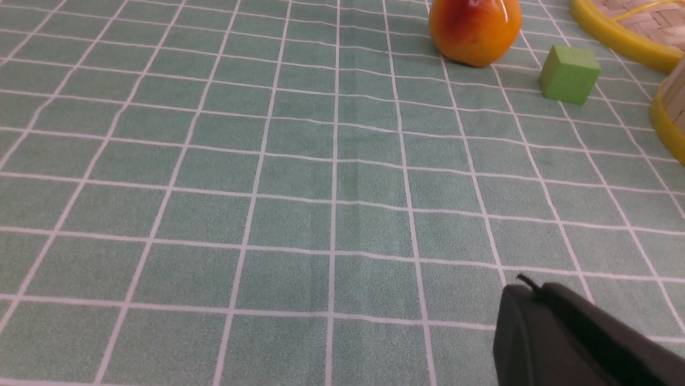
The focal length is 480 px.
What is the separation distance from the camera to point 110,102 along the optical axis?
1.103 ft

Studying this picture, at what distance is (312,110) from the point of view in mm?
363

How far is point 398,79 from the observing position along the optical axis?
0.413 m

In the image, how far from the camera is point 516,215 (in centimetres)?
31.3

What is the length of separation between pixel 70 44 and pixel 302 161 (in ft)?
0.725

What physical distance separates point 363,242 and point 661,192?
0.232 metres

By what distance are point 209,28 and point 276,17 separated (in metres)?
0.069

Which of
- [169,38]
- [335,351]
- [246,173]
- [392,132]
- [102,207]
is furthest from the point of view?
[169,38]

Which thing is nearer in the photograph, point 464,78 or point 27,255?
point 27,255

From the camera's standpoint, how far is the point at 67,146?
29.8 centimetres

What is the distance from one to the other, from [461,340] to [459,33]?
0.274 meters

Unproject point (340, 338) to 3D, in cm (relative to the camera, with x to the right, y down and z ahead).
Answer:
(-0.2, 6.7, 23.1)

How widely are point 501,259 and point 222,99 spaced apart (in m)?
0.225

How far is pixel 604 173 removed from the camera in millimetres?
358

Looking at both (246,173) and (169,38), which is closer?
(246,173)

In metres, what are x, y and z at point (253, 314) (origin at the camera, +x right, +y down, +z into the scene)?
(-0.044, 0.056, 0.233)

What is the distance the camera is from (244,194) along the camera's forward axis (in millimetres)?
290

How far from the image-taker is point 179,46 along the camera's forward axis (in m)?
0.402

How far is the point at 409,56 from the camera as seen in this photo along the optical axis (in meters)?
0.443

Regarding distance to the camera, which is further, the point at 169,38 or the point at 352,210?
the point at 169,38

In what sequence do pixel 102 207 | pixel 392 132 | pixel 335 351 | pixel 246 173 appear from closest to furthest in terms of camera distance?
pixel 335 351
pixel 102 207
pixel 246 173
pixel 392 132

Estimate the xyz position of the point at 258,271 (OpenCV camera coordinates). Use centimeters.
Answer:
(-4.6, 3.8, 25.2)

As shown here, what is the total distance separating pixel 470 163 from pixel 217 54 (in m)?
0.224
